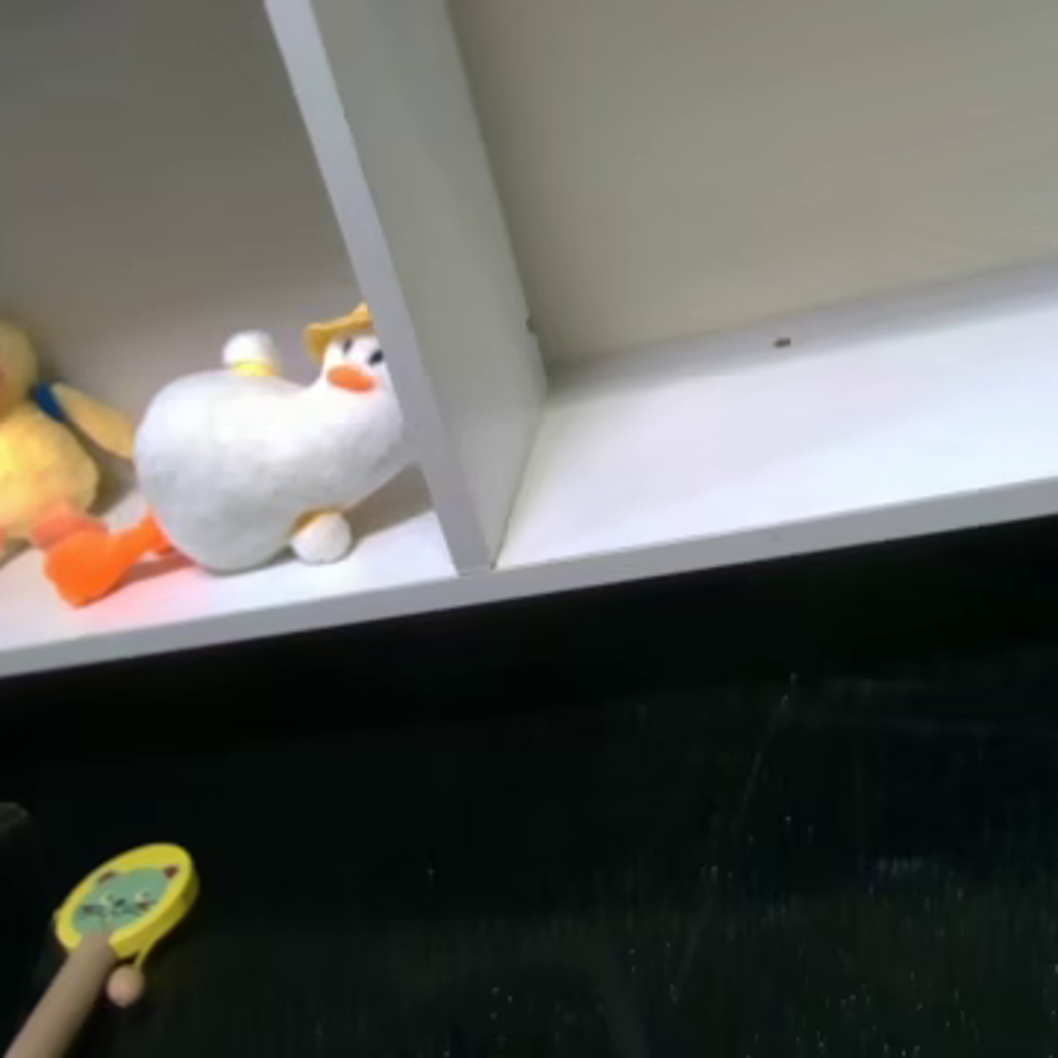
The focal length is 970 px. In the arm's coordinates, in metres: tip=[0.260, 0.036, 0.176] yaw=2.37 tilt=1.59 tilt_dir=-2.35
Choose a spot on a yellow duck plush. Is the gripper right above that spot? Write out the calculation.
Yellow duck plush: pixel (10, 445)
Spot straight below the gripper: below the image
Gap right in the image ≈ -0.255 m
Gap up in the image ≈ 0.342 m
Image right, in the arm's axes = (cos(yaw), sin(yaw)) = (cos(2.37), sin(2.37)) = (-0.717, 0.697)
Image up, in the arm's axes = (-sin(yaw), cos(yaw)) = (-0.697, -0.717)
Move = gap right × image right + gap up × image up = -0.255 × (-0.717, 0.697) + 0.342 × (-0.697, -0.717) = (-0.056, -0.423) m
Goal = tip + move = (0.260, 0.036) + (-0.056, -0.423) = (0.204, -0.387) m
Distance to move = √((-0.056)² + (-0.423)²) = 0.427 m
Lined up (within 0.02 m)? 0.427 ≥ 0.02, so no
